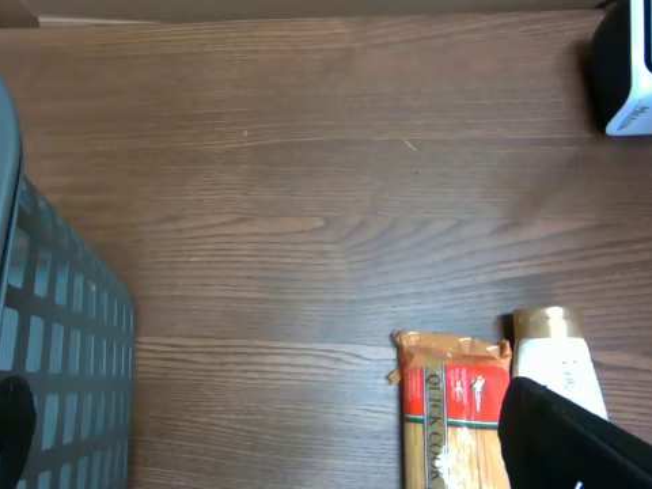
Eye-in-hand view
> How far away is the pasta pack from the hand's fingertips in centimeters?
31.4
